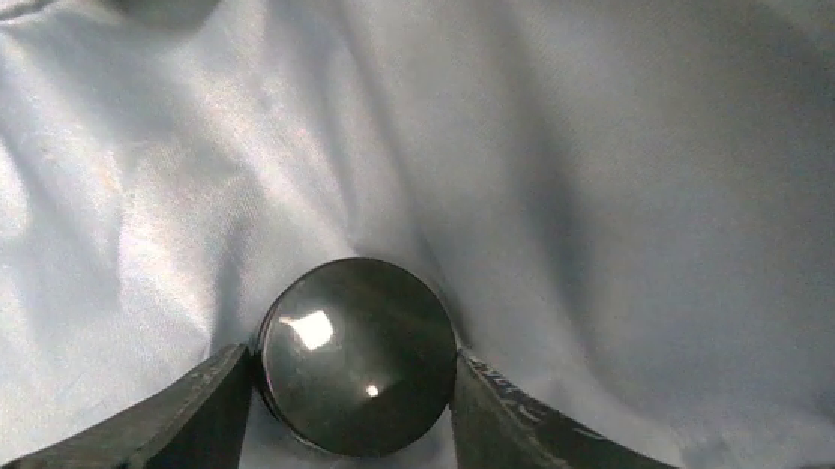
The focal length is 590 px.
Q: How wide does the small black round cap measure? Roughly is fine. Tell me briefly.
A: Just about 4 cm.
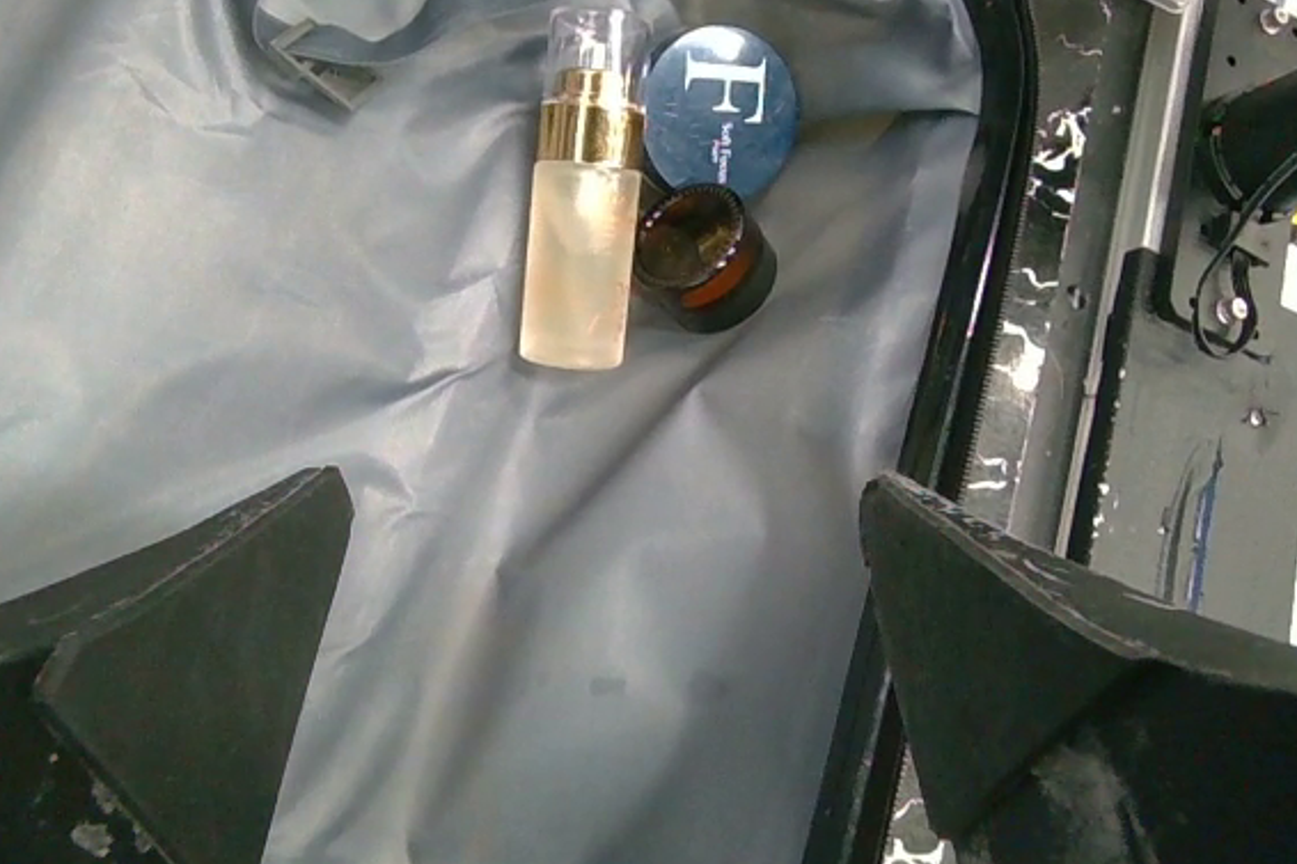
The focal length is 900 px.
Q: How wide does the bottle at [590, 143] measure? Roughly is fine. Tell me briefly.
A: Just about 4 cm.
